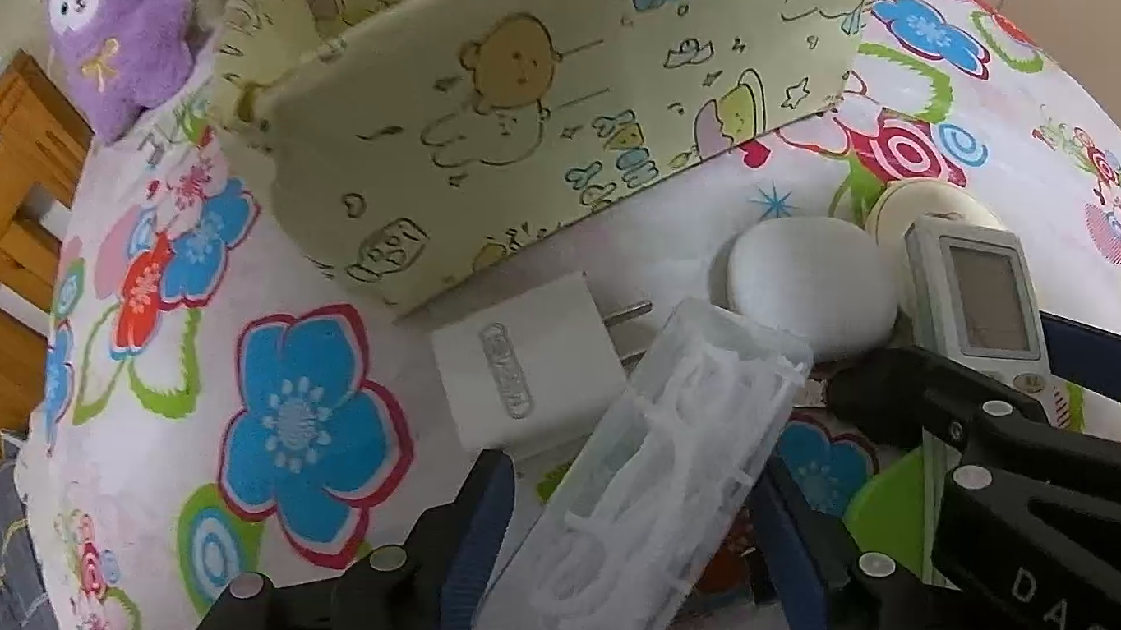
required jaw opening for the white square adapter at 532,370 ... 4.5 centimeters
